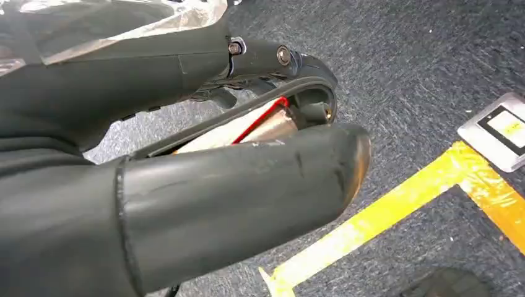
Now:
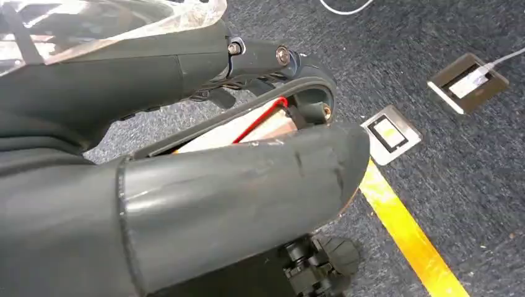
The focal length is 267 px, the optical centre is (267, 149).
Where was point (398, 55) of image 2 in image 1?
[513, 27]
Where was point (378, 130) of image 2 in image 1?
[495, 126]
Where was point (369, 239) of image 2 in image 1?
[503, 273]
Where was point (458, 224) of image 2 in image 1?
out of view
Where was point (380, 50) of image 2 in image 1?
[483, 25]
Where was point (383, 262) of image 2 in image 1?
out of view
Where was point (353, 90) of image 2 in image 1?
[450, 80]
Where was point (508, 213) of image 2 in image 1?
out of view
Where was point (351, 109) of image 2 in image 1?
[450, 103]
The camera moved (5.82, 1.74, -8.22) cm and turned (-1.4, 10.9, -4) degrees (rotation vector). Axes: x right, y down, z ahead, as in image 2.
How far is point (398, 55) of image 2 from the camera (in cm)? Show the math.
Match in image 1: (513, 27)
Lens distortion: small
Corrected for the turn = (513, 27) rotated by (1.4, -10.9, 4) degrees = (441, 50)
Parallax in x = 441 - 398 = 43 px
Pixels from centre = 441 - 267 = 174 px
Depth = (focal length × move right - pixels from centre × move ahead) / parallax = (267 × 5.82 - 174 × (-8.22)) / 43 = (1553.94 - (-1430.28)) / 43 = 2984.22 / 43 = 69.4 cm
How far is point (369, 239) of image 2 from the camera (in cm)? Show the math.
Match in image 1: (503, 273)
Lens distortion: small
Corrected for the turn = (503, 273) rotated by (1.4, -10.9, 4) degrees = (416, 262)
Parallax in x = 416 - 369 = 47 px
Pixels from centre = 416 - 267 = 149 px
Depth = (focal length × move right - pixels from centre × move ahead) / parallax = (267 × 5.82 - 149 × (-8.22)) / 47 = (1553.94 - (-1224.78)) / 47 = 2778.72 / 47 = 59.1 cm
